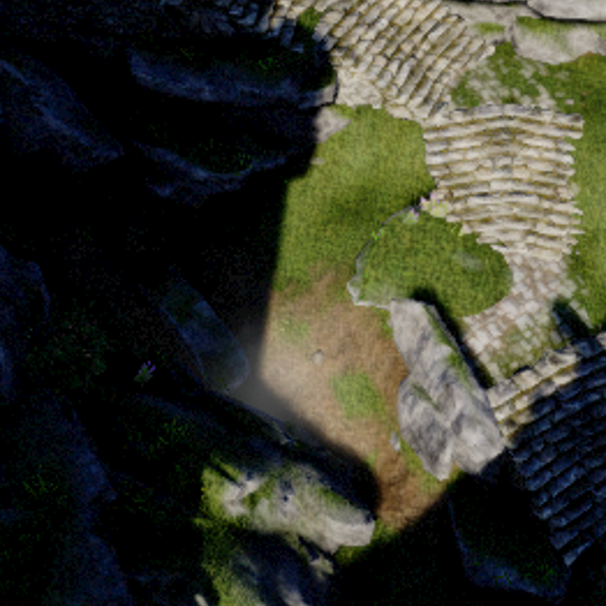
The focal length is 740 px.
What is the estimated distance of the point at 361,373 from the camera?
1835 centimetres

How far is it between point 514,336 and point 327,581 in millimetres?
6702

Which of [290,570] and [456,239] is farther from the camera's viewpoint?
[456,239]

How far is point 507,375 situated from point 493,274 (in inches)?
108

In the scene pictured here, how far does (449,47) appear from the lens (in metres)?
20.1

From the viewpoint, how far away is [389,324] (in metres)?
18.1

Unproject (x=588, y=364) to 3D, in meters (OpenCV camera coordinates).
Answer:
(6.73, 1.46, 16.72)

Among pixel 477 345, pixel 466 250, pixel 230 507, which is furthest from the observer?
pixel 466 250

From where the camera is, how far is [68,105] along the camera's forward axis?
19.2 meters

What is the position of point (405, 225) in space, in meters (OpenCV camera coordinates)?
(2.70, -2.01, 18.80)

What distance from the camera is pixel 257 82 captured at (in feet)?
60.8

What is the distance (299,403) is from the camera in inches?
740

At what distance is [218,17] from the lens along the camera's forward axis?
18.3 meters

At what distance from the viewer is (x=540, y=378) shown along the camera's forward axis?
16.5 m

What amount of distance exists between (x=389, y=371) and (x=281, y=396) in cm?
288

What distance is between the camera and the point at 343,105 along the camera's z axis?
1955cm

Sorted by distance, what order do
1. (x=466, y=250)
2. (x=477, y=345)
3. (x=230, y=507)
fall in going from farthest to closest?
(x=466, y=250)
(x=477, y=345)
(x=230, y=507)

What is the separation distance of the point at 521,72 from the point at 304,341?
956 centimetres

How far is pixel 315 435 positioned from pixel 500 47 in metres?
12.0

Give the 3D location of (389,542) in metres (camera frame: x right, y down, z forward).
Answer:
(2.08, 5.31, 17.26)

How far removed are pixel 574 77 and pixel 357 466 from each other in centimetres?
1198

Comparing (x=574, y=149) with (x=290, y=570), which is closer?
(x=290, y=570)

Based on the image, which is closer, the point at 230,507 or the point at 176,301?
the point at 230,507
